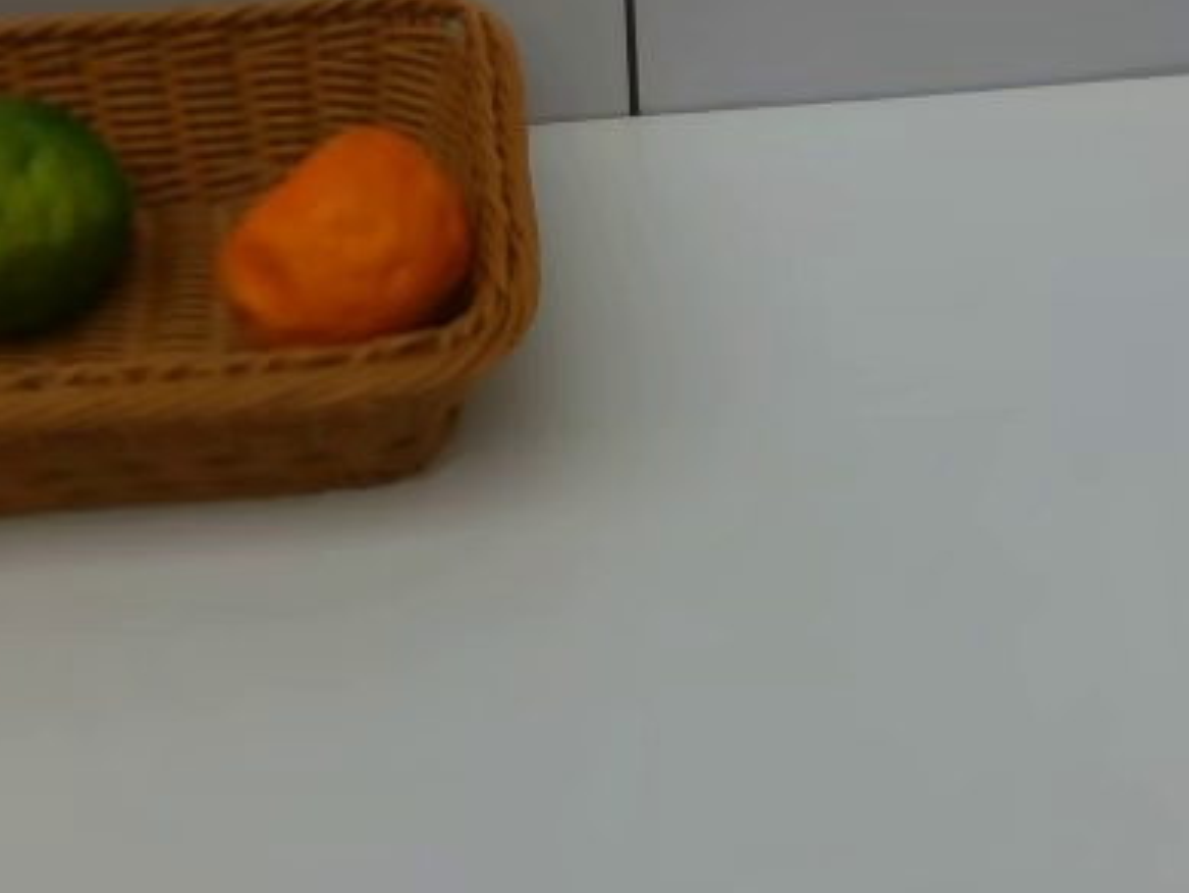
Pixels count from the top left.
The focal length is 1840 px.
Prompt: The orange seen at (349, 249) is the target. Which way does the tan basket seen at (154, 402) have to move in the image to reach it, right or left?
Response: right

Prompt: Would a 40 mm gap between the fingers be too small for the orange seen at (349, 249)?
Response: yes

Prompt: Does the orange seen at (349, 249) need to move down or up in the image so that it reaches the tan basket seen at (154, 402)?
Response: down

